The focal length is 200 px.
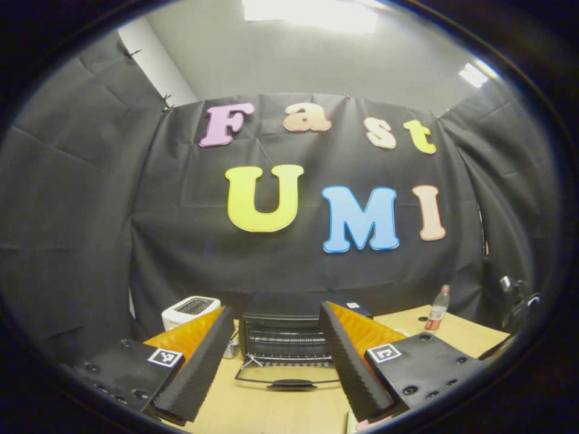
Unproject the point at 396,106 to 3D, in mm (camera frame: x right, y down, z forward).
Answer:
(762, -858, 966)

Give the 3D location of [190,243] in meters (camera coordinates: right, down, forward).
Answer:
(-0.409, 0.124, 0.723)

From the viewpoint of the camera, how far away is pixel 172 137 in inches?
34.90

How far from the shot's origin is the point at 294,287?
697 mm

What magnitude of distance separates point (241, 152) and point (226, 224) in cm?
40.2

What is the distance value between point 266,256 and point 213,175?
47.6cm

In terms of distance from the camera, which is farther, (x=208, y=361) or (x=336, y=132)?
(x=336, y=132)

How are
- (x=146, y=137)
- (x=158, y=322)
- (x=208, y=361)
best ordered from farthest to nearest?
(x=146, y=137), (x=158, y=322), (x=208, y=361)

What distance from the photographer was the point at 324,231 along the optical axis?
2.446 feet

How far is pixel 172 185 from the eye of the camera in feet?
2.585

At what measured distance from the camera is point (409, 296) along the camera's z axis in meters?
0.657

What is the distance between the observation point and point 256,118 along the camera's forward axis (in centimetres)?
92.9

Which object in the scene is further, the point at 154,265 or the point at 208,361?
the point at 154,265

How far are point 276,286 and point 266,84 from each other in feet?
7.715

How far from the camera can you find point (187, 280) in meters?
0.696

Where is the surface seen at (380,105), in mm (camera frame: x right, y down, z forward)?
(620, -829, 965)

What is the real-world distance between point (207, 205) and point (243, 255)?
290 millimetres

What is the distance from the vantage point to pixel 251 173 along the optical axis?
807mm

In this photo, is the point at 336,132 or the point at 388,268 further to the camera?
the point at 336,132

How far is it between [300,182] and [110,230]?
2.917 feet

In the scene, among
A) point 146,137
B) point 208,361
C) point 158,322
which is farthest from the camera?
point 146,137

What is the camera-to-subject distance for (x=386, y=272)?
692 mm

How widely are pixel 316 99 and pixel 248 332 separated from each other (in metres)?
1.326
